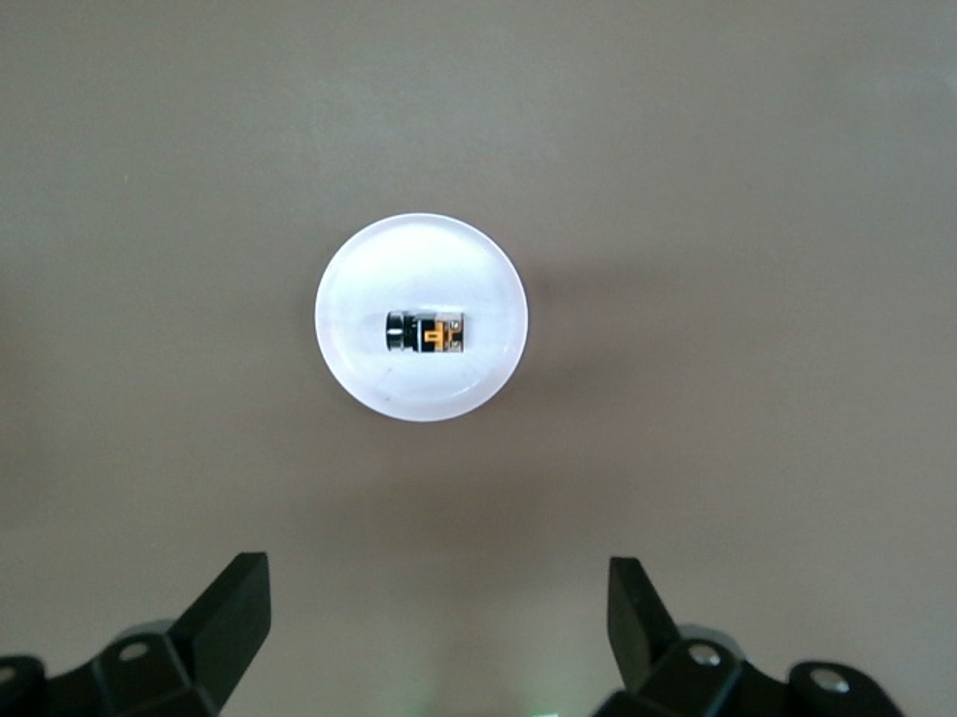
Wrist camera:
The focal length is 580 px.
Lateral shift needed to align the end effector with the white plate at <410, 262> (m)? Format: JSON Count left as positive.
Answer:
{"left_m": 0.049}
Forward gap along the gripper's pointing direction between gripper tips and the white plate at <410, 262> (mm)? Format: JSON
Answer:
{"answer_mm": 356}
